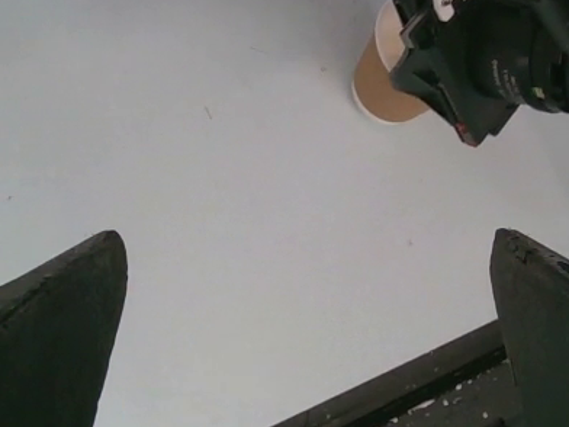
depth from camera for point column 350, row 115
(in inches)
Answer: 20.4 inches
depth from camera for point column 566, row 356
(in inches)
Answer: 4.1 inches
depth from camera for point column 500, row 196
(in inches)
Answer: 21.6 inches
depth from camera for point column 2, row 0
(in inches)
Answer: 17.7 inches
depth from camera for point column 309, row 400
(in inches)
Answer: 19.0 inches
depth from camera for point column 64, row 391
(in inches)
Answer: 4.6 inches
